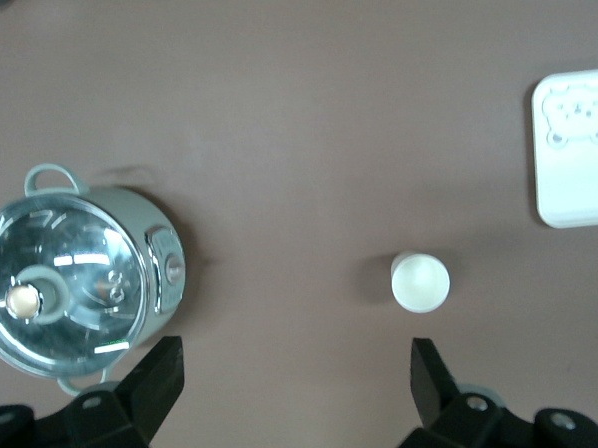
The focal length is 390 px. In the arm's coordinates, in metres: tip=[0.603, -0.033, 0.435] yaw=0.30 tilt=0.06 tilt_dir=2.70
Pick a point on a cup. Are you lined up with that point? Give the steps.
Cup: at (419, 275)
Going straight down, the gripper lands at: (328, 239)
Offset right in the picture ≈ 0.123 m
Offset up in the picture ≈ -0.041 m
Picture right, in the arm's axes = (cos(yaw), sin(yaw)) = (cos(0.30), sin(0.30)) = (0.955, 0.296)
Picture up, in the arm's axes = (-sin(yaw), cos(yaw)) = (-0.296, 0.955)
Move = offset right × picture right + offset up × picture up = 0.123 × (0.955, 0.296) + (-0.041) × (-0.296, 0.955) = (0.130, -0.003) m
New position = tip + move = (0.603, -0.033) + (0.130, -0.003) = (0.733, -0.036) m
Length of the move = √(0.130² + (-0.003)²) = 0.130 m
Lined up (within 0.02 m)? 0.130 ≥ 0.02, so no
